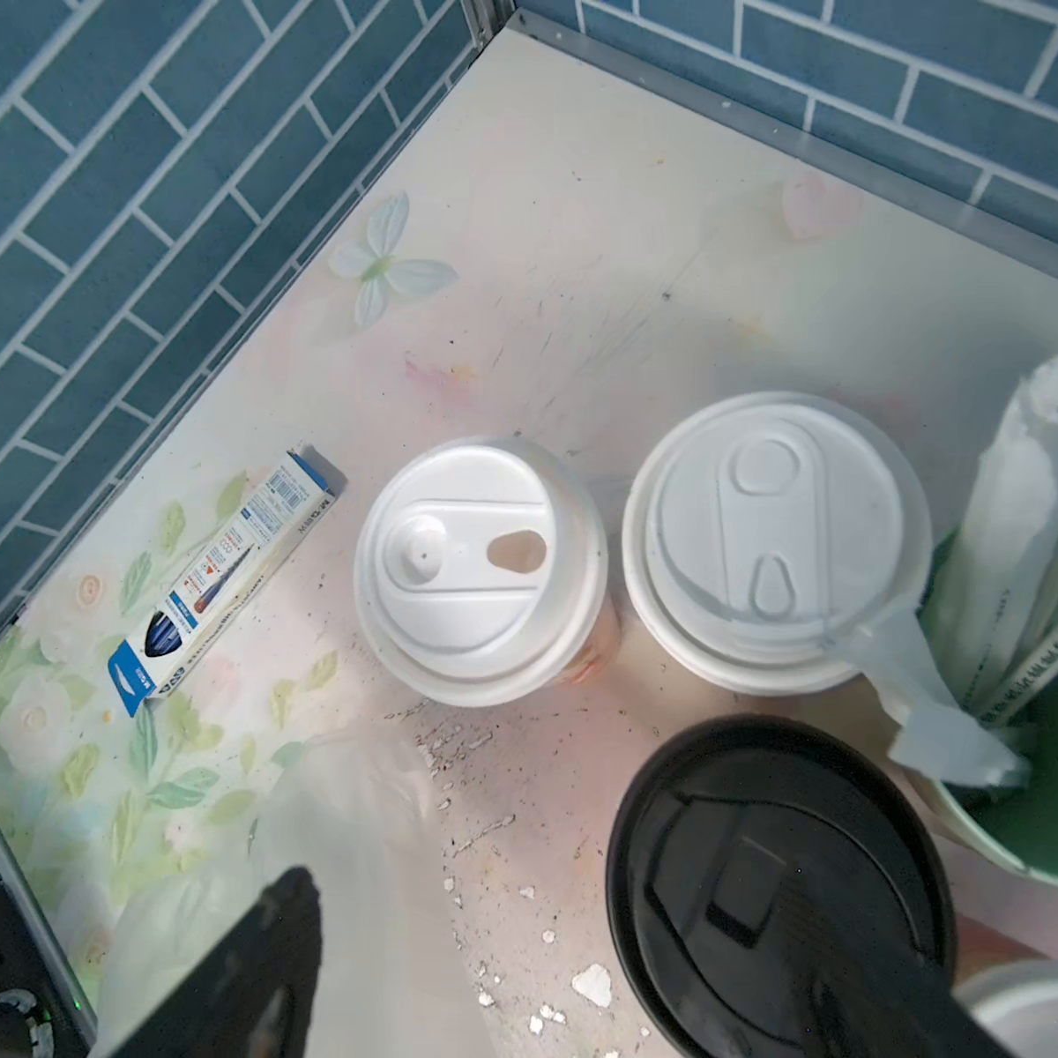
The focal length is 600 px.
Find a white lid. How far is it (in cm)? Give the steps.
Position in the image: (475, 629)
Edge pixels: (355, 580), (607, 564)
Size in the image = √((607 - 355)² + (580 - 564)²) = 253 px
True size ≈ 9.0 cm
Distance = focal length × true size / size in the image = 600 × 9.0 / 253 = 21.3 cm
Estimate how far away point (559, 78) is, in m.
0.484
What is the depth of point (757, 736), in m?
0.167
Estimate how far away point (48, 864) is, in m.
0.418
